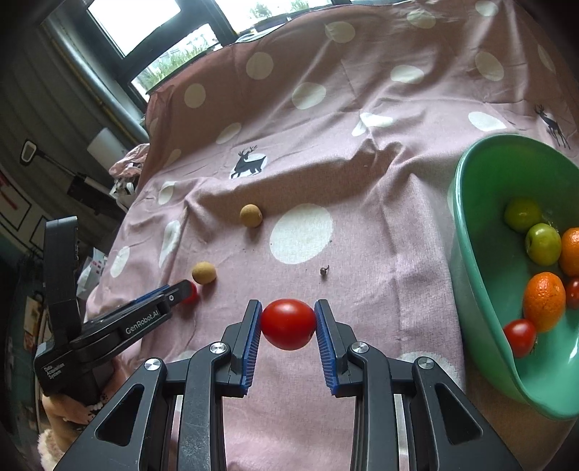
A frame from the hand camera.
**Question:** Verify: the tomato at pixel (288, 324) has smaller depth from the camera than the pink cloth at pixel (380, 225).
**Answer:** Yes.

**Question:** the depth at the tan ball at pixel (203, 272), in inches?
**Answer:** 8.8 inches.

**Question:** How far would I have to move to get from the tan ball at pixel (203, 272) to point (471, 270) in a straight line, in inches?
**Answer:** 8.9 inches.

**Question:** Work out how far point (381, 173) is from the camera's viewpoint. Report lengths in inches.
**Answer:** 7.7 inches.

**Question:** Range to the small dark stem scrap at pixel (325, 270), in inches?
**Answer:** 7.3 inches.

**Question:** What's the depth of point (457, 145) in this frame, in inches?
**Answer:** 6.7 inches.

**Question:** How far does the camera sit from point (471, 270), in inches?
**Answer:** 2.7 inches.

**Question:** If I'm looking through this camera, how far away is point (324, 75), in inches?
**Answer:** 13.0 inches.

